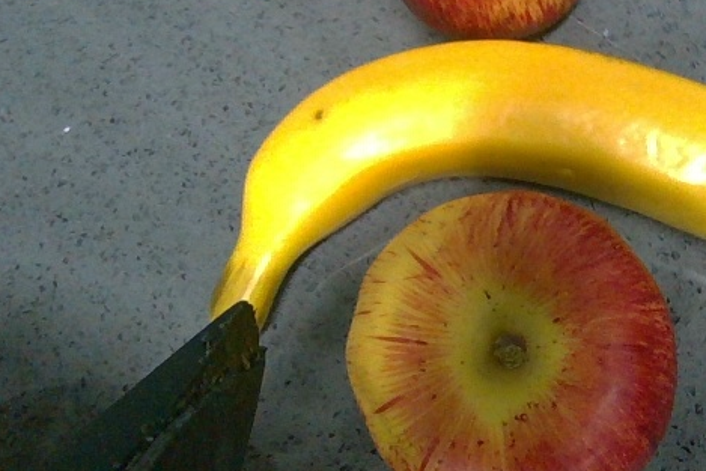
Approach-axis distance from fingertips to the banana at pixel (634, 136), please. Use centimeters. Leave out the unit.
6.2
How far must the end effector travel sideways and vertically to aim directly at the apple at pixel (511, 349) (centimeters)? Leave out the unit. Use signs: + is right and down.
(0.3, 1.8)
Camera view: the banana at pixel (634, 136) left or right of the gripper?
right
